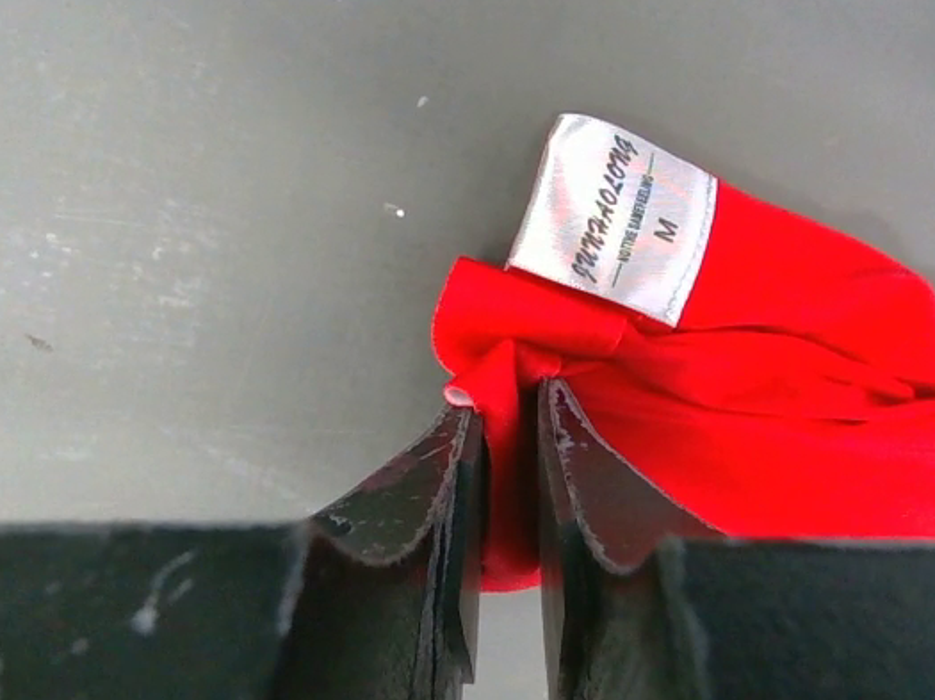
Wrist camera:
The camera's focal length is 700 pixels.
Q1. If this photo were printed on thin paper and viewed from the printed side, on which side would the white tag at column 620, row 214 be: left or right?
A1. Right

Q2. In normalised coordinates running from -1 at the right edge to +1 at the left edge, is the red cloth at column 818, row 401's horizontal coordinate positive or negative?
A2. Negative

